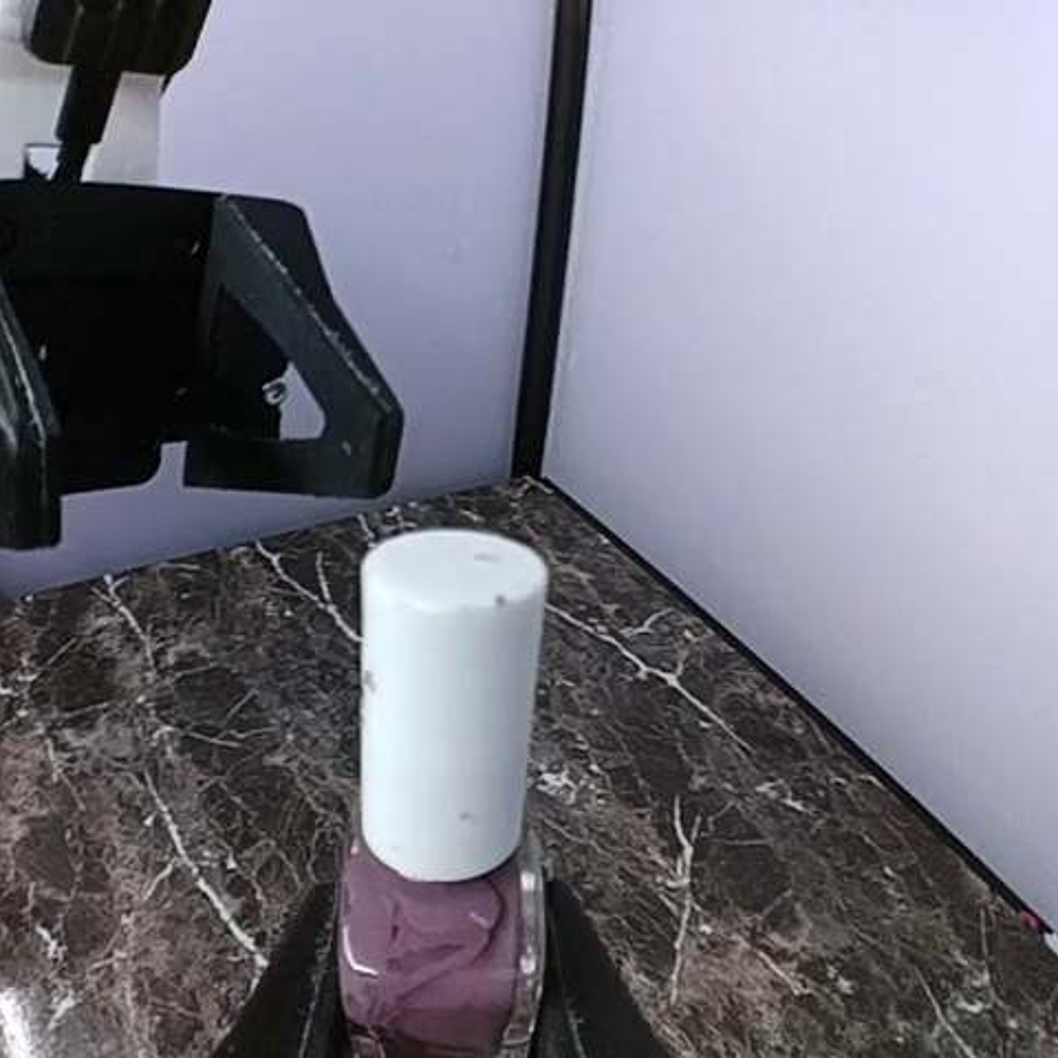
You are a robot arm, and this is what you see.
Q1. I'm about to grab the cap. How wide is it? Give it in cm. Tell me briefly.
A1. About 1.5 centimeters across.

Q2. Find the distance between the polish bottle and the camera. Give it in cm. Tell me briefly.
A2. Somewhere near 6.8 centimeters.

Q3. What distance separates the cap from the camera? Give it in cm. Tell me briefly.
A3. Looks like 5.8 centimeters.

